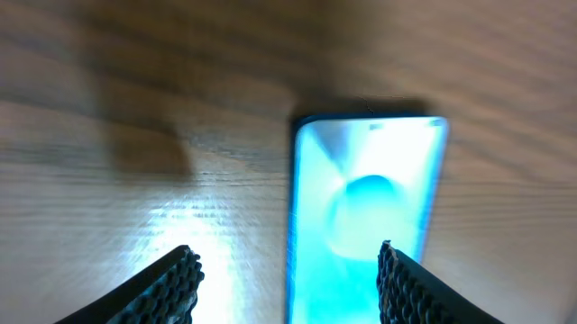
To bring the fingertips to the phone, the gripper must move 3.2 centimetres right, 2.0 centimetres up and 3.7 centimetres forward.
